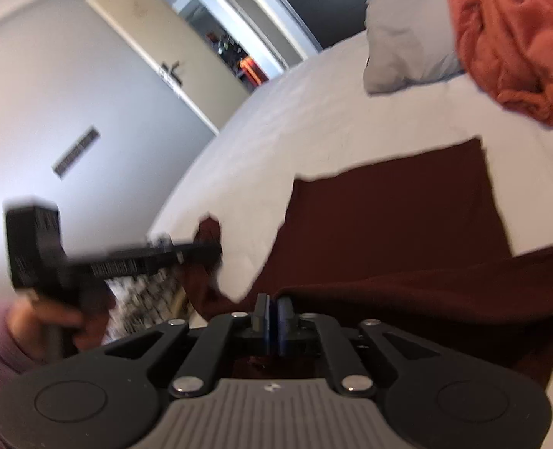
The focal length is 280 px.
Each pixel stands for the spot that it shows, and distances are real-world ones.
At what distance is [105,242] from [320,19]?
8.103 ft

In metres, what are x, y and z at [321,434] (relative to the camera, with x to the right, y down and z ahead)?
(0.008, 0.038, 0.041)

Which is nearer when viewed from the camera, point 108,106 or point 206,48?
point 108,106

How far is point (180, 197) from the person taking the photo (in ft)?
3.65

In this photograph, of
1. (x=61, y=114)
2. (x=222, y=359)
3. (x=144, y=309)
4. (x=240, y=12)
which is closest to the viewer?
(x=222, y=359)

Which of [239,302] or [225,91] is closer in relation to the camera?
[239,302]

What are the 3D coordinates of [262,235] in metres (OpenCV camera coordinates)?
(-0.027, 0.022, 0.566)

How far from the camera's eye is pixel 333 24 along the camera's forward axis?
6.741 ft

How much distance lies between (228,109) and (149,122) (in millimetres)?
839

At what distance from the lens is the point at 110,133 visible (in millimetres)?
1715

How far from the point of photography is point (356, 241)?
1.300ft

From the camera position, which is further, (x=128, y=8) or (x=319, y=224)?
(x=128, y=8)

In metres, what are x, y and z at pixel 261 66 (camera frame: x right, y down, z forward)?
(-0.208, -2.229, 3.632)

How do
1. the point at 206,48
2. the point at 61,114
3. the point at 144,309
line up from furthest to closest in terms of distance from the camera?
the point at 206,48
the point at 61,114
the point at 144,309

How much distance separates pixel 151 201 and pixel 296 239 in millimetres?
1718

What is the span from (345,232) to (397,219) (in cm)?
8.1

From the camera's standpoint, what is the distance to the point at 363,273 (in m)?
0.35

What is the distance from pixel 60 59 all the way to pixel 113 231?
139.0cm

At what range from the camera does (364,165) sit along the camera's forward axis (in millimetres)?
499

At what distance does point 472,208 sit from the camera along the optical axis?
301 mm

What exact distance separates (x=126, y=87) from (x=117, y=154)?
56.8 centimetres

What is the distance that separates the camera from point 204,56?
2.42m

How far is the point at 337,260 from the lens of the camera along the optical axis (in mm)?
394
